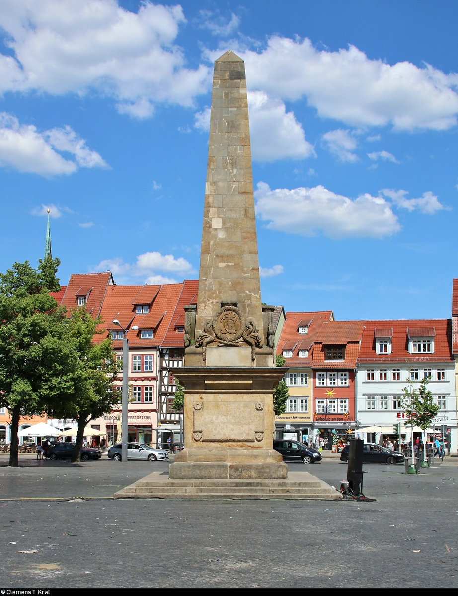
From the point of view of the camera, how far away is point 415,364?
197ft

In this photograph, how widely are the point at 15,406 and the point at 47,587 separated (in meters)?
27.7

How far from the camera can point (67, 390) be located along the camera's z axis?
1299 inches

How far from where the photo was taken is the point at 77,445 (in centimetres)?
3997

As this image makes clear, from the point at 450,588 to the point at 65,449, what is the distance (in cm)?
4157

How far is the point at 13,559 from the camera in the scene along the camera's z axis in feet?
24.3

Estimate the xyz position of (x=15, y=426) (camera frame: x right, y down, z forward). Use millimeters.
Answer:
(-9839, 5944, 33781)

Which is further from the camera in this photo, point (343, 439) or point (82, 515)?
point (343, 439)

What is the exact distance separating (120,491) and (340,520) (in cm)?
524

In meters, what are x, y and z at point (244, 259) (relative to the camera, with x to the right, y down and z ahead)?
(0.34, -0.87, 16.25)

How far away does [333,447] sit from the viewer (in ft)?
186

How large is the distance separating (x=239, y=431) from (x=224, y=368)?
135 cm

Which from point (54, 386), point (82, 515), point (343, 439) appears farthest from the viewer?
point (343, 439)

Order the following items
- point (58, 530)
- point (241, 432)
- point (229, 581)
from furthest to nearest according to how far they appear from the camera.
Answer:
1. point (241, 432)
2. point (58, 530)
3. point (229, 581)

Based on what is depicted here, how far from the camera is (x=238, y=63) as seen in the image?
17.1 metres

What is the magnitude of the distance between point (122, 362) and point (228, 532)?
3334cm

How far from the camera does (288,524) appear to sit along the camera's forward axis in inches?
402

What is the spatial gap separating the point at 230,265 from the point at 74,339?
21563mm

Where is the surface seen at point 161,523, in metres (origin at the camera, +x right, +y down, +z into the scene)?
(-0.95, 3.16, 10.25)

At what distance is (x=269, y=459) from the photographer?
49.0 feet

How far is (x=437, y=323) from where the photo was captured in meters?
61.8

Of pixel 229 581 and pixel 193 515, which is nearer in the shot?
pixel 229 581

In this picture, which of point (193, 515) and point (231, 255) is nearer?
point (193, 515)
